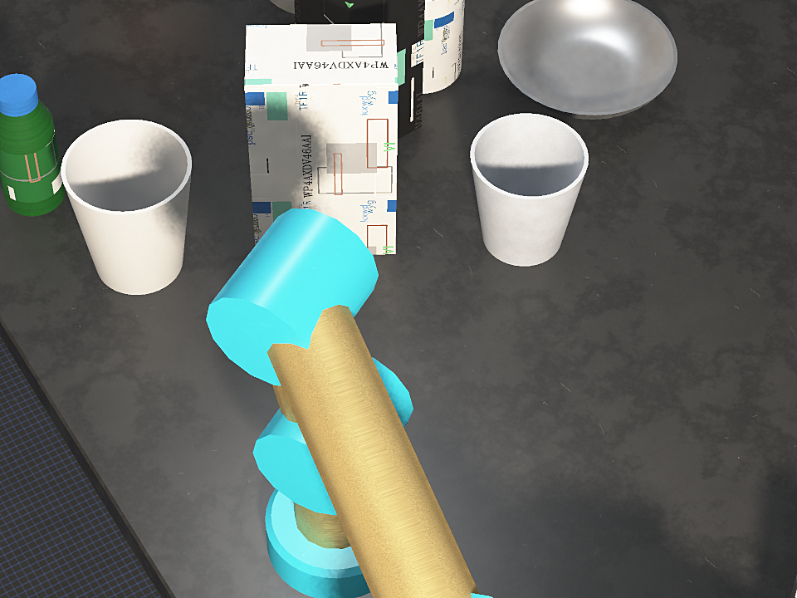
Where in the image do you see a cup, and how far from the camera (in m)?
(131, 183), 1.451 m

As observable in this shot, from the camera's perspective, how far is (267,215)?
4.709 ft

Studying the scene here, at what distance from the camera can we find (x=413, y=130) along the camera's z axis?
1.551 meters

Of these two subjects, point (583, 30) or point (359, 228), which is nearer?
point (359, 228)

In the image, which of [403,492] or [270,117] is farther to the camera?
[270,117]

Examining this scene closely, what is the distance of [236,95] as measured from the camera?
5.165 feet

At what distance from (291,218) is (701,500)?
0.378 meters

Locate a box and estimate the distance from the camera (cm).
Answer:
(324, 125), 136.6 cm

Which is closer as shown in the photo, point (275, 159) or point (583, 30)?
point (275, 159)

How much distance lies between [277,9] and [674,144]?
34.4 centimetres

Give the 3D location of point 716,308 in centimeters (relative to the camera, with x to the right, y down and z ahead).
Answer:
(22.8, 0.7, 144.4)

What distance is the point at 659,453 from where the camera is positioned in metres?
1.363

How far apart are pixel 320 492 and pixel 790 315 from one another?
420 millimetres

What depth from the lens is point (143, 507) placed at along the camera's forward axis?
52.39 inches

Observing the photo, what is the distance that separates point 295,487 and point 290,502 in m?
0.084

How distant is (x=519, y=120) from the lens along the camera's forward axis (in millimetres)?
1446

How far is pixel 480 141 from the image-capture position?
143.2 cm

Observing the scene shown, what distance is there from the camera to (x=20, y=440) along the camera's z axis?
7.307 ft

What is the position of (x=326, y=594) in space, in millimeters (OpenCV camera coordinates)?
(-46, 187, 1278)
